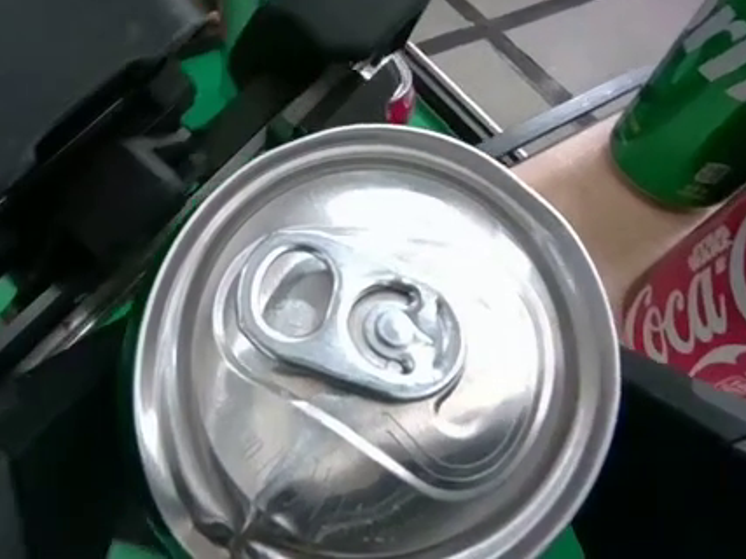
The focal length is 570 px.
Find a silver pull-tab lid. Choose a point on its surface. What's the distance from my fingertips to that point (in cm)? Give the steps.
Where the fingertips would meet: pixel (344, 336), depth ≈ 10.9 cm
Silver pull-tab lid: pixel (385, 346), depth ≈ 6.9 cm
Ahead = object depth - fingertip depth = 6.9 - 10.9 = -4.0 cm
Right of the fingertips ≈ 0.1 cm
Down from the fingertips ≈ -0.6 cm
Distance = sqrt(ahead^2 + right^2 + down^2) = sqrt((-4.0)^2 + 0.1^2 + (-0.6)^2) = 4.0 cm
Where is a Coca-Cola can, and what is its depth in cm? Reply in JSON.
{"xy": [738, 308], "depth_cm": 18.6}
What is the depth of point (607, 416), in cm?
7.1
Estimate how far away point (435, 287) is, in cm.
7.2
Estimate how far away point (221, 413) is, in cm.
6.9
